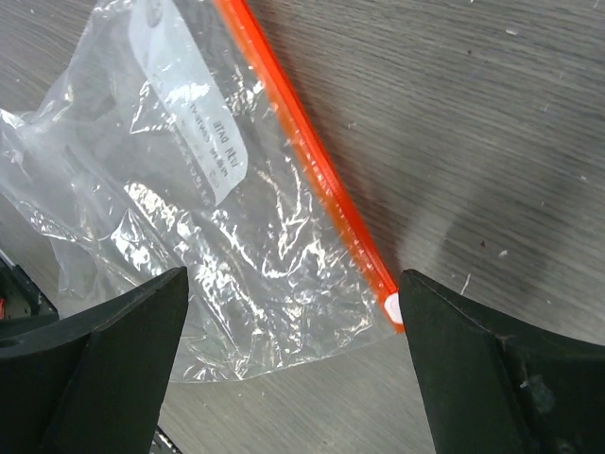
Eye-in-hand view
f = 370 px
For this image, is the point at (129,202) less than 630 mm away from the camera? Yes
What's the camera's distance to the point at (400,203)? 18.3 cm
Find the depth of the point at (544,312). 15.7 cm
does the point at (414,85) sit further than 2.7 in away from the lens Yes
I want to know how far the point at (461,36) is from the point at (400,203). 7.7 cm
